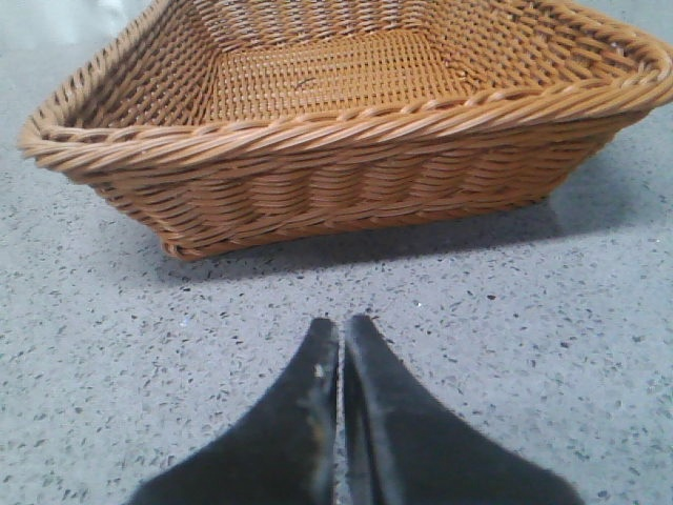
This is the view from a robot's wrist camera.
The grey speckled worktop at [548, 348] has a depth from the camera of 17.2 cm.
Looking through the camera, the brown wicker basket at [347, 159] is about 17.7 cm away.
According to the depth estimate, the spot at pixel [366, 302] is 19.7 cm from the camera.
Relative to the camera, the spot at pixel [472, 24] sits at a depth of 34.5 cm.
